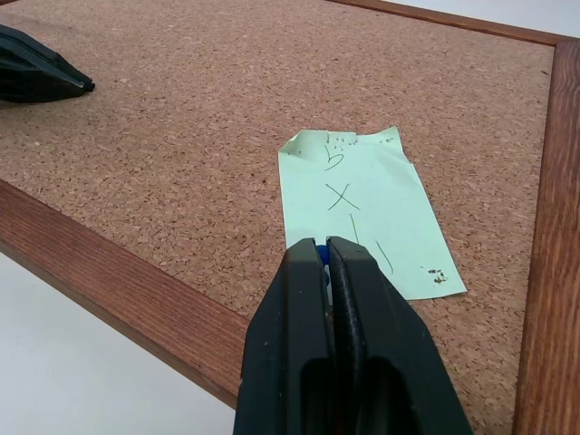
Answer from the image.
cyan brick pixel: no cyan brick visible
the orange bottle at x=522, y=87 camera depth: can't see any orange bottle
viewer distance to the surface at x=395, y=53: 22.0 centimeters
